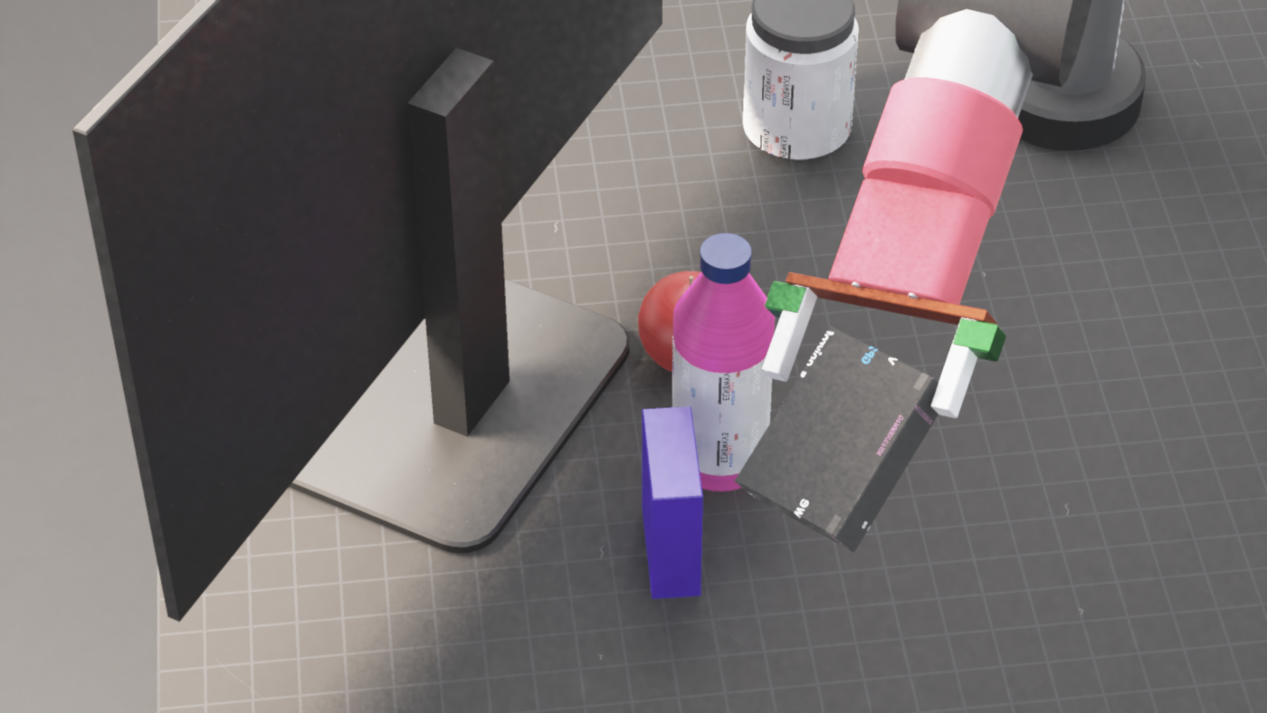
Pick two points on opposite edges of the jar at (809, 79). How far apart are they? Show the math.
True size ≈ 7.6 cm
Edge pixels: (745, 77), (855, 81)
Size in pixels = sqrt((855 - 745)^2 + (81 - 77)^2) = 110 px
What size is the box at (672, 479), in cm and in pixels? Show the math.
True size ≈ 11.5 cm
Edge pixels: (671, 408), (674, 596)
Size in pixels = sqrt((674 - 671)^2 + (596 - 408)^2) = 188 px
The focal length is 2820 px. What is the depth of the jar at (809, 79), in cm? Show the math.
Distance from the camera = focal length * true size / size in pixels = 2820 * 7.6 / 110 = 194.8 cm
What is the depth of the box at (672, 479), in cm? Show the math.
Distance from the camera = focal length * true size / size in pixels = 2820 * 11.5 / 188 = 172.5 cm
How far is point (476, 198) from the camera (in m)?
1.674
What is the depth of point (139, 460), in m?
1.475
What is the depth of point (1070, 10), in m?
1.497
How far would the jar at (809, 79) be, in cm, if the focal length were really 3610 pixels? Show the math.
Distance from the camera = focal length * true size / size in pixels = 3610 * 7.6 / 110 = 249.4 cm
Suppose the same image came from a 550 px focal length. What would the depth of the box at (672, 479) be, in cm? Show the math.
Distance from the camera = focal length * true size / size in pixels = 550 * 11.5 / 188 = 33.6 cm
